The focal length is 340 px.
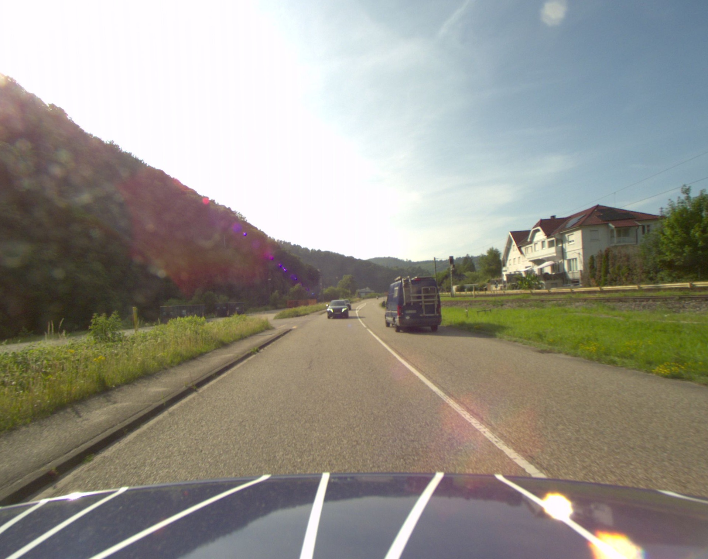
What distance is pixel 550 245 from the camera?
5658 cm

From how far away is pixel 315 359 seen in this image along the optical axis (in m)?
9.69

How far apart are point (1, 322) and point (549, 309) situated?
90.4 meters

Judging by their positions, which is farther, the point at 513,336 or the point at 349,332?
the point at 349,332

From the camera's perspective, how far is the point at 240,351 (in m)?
10.9

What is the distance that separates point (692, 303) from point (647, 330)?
226 inches

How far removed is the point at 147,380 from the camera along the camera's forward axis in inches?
257

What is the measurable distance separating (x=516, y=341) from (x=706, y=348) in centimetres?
458

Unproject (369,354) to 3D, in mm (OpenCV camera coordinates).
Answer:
(416, 2328, 10308)

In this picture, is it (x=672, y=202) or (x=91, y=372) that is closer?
(x=91, y=372)

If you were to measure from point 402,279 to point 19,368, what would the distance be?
12606mm

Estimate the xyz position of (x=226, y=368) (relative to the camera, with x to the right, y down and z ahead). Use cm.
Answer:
(-321, 221, 793)

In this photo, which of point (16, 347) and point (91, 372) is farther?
point (16, 347)

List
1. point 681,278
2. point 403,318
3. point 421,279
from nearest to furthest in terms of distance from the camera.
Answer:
1. point 403,318
2. point 421,279
3. point 681,278

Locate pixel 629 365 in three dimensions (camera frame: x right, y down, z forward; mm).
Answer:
(5665, 1824, 7387)

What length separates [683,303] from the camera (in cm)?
1377

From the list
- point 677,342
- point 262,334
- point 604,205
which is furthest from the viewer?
point 604,205

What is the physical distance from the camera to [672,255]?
2988 cm

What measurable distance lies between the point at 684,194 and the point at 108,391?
1616 inches

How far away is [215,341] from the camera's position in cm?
1125

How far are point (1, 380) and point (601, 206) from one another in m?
65.6

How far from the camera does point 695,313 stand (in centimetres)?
1221

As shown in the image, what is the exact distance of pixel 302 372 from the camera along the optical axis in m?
7.82
